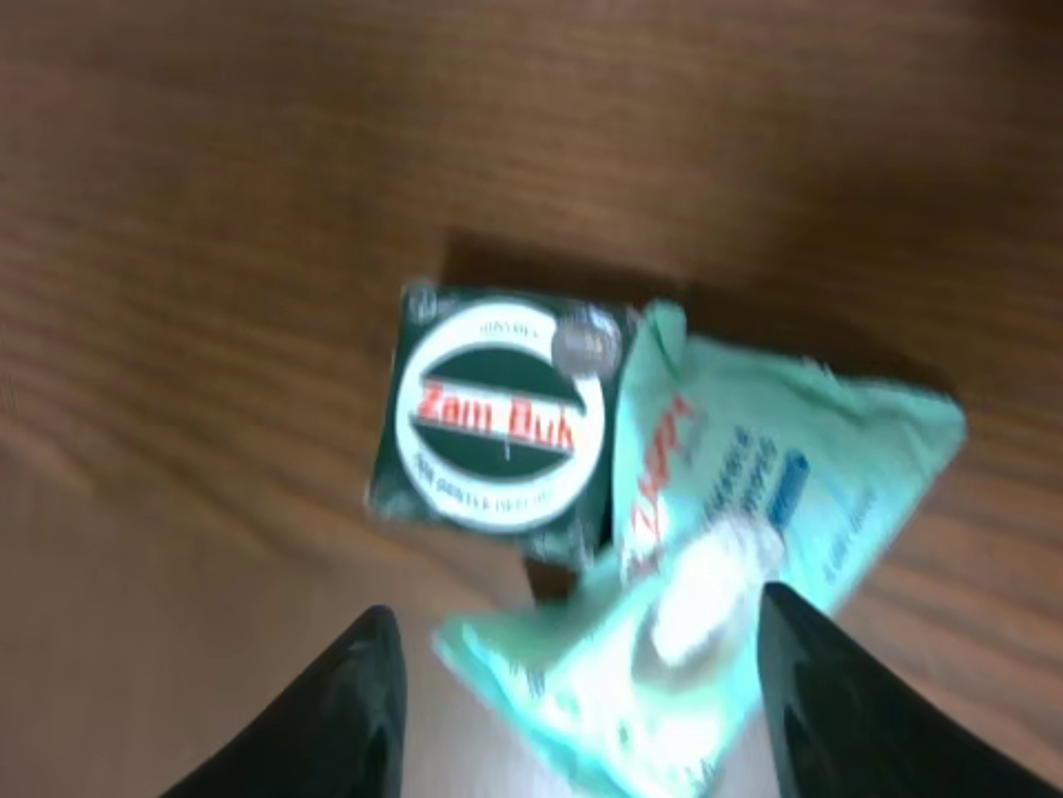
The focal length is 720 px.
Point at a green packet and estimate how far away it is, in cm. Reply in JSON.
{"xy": [780, 457], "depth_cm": 15.2}
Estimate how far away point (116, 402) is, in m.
0.243
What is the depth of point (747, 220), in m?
0.189
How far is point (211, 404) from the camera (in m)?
0.233
